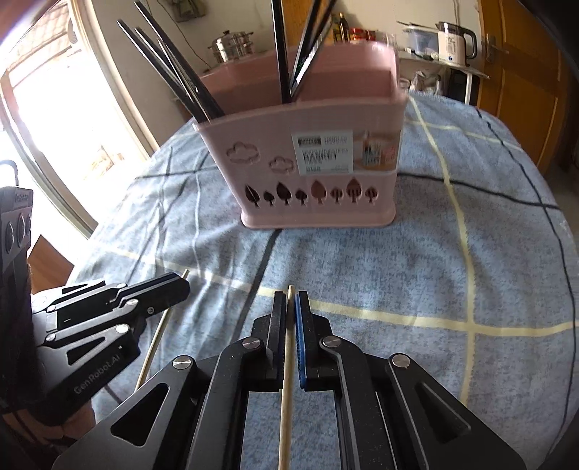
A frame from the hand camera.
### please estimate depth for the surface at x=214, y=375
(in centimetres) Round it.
6

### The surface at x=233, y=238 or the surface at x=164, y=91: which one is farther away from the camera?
surface at x=164, y=91

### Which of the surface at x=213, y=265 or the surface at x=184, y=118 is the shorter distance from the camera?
surface at x=213, y=265

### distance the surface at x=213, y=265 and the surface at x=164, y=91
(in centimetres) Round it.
149

